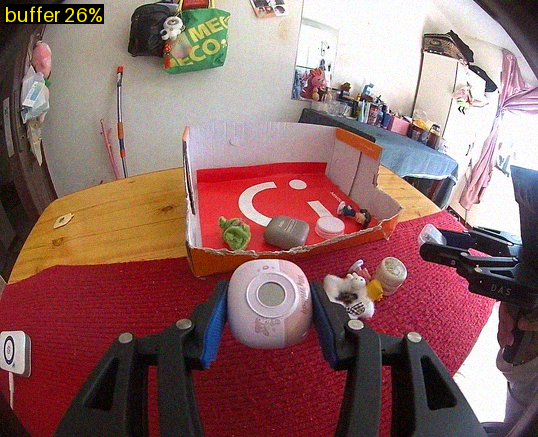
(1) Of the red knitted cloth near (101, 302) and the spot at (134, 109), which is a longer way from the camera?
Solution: the spot at (134, 109)
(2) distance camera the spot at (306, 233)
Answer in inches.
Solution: about 9.4 in
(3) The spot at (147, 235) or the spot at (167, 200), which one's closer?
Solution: the spot at (147, 235)
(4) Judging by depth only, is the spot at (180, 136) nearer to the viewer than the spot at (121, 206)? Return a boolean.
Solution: false
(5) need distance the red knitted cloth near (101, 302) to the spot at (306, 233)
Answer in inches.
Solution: about 9.9 in
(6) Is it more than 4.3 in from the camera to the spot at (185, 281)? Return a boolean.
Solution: true
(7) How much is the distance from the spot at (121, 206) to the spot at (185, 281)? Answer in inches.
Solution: about 8.9 in
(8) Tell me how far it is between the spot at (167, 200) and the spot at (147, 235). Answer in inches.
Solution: about 3.4 in
